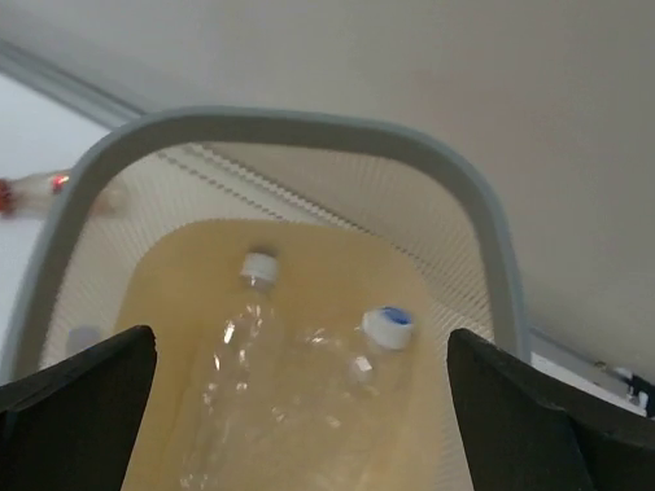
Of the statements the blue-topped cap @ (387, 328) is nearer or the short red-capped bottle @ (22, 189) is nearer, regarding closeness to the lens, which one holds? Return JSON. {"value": "the blue-topped cap is nearer"}
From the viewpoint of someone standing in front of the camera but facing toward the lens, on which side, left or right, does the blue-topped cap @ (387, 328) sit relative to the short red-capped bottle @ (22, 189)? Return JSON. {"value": "left"}
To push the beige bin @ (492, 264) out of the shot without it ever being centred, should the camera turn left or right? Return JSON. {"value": "left"}
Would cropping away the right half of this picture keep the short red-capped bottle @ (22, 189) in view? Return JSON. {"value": "yes"}
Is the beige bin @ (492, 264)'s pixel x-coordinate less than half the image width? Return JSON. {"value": "no"}
